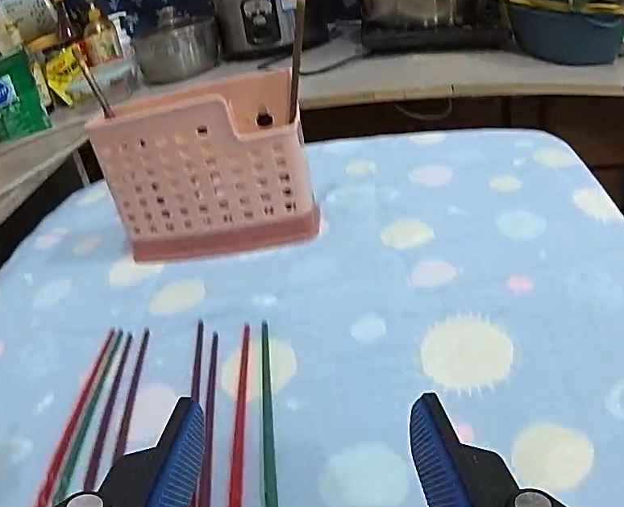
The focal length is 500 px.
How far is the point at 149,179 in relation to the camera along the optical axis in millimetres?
423

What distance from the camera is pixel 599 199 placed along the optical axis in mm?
427

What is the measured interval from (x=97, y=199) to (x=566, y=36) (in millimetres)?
768

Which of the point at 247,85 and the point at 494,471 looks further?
the point at 247,85

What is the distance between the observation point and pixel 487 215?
1.415 ft

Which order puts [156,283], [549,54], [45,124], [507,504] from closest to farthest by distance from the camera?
1. [507,504]
2. [156,283]
3. [549,54]
4. [45,124]

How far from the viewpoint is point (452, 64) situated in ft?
2.553

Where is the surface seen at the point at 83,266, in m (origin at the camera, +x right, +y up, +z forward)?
(-0.240, -0.011, 0.487)

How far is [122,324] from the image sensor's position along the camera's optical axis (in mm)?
396

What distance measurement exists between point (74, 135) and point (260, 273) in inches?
18.94

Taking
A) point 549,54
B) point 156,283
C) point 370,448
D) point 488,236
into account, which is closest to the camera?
point 370,448

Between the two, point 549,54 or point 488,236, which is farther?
point 549,54

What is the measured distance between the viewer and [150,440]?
0.292 m

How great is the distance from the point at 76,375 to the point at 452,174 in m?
0.407

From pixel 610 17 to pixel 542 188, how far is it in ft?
1.520

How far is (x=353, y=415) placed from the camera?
28.4cm

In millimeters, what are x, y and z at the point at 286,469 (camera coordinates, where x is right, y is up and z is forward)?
(-14, -120, 261)

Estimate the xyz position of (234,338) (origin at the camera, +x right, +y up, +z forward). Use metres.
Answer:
(-0.057, -0.061, 0.357)

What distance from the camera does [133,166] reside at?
41.8cm

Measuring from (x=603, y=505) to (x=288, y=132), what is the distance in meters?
0.344

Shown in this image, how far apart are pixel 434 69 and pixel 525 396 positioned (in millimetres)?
628

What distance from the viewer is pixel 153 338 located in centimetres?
37.3
